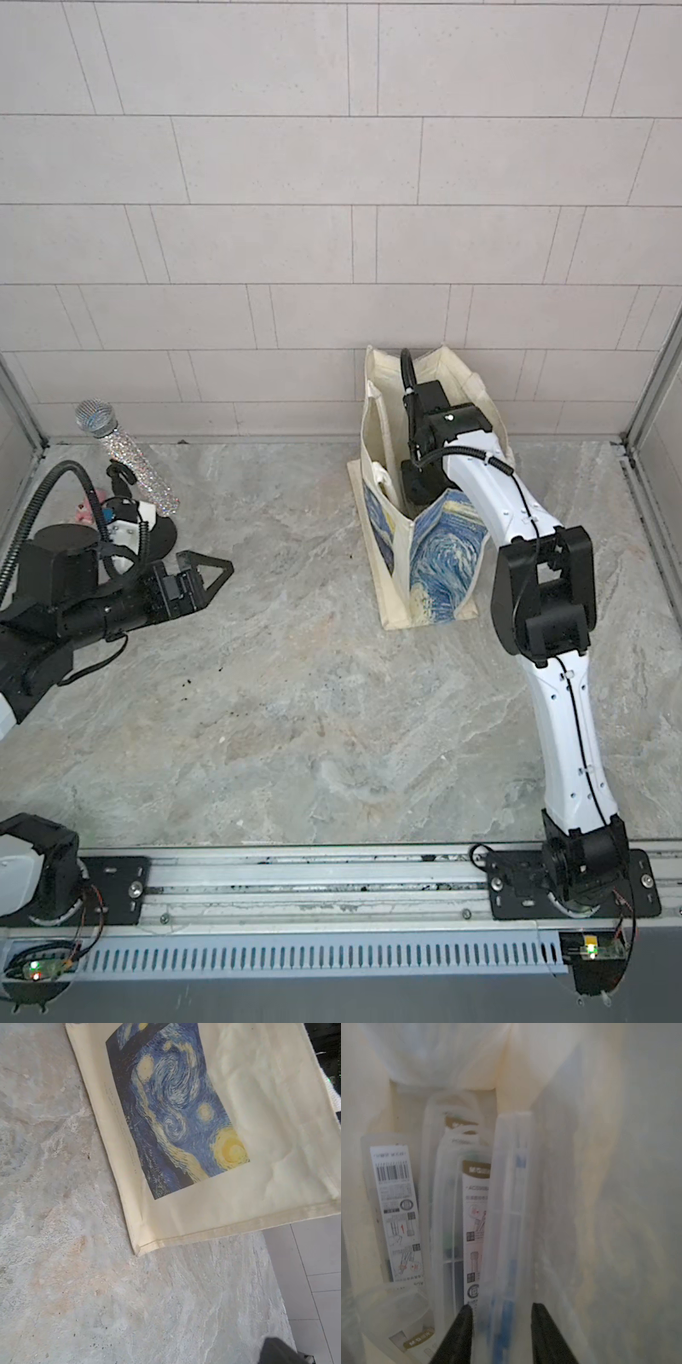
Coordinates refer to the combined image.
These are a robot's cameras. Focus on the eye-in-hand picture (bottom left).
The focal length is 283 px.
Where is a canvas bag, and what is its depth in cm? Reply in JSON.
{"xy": [263, 1140], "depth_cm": 26.7}
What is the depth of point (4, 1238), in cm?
29.4
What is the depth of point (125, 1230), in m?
0.405
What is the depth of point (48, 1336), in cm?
29.4
